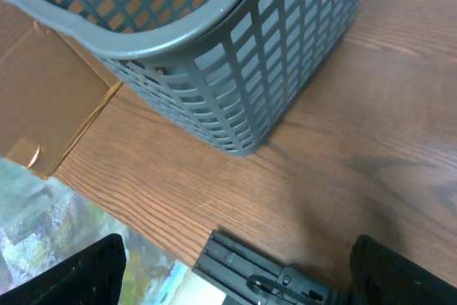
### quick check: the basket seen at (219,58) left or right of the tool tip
Left.

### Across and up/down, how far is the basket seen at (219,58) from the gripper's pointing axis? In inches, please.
Left by 0.5 in, up by 1.7 in.

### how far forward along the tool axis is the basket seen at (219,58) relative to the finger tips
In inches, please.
6.0 in.

